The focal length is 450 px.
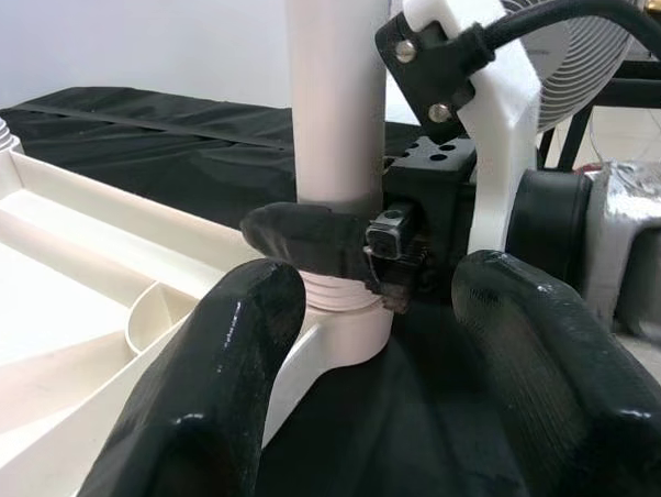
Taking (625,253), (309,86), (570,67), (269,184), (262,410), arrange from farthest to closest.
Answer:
(570,67) > (269,184) > (309,86) > (625,253) > (262,410)

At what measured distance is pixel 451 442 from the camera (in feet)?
0.590

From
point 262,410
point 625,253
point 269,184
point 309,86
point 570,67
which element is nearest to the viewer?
point 262,410

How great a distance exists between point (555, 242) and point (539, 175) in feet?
0.071

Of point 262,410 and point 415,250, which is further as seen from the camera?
point 415,250

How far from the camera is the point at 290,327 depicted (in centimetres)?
9.5

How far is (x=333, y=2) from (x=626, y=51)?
0.474 meters

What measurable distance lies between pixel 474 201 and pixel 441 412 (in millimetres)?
101

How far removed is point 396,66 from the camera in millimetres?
121

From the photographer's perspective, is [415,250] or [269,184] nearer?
[415,250]

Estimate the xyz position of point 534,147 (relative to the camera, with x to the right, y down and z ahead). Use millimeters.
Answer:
(65, -32, 140)

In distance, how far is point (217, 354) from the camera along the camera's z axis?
0.063m

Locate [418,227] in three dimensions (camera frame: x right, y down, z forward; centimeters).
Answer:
(2.9, -0.7, 14.4)

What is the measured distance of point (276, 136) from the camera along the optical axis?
41.8cm

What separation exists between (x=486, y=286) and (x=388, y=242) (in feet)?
0.165

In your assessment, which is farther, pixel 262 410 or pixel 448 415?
pixel 448 415

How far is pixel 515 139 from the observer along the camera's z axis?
0.392 ft

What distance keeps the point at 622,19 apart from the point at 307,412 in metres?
0.171

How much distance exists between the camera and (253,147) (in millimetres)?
395

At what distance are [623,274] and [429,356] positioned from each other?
11.2 cm

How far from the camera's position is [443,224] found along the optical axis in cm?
13.9

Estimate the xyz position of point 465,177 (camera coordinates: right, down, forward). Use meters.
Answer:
(0.042, -0.022, 0.138)

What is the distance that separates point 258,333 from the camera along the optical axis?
7.2 cm
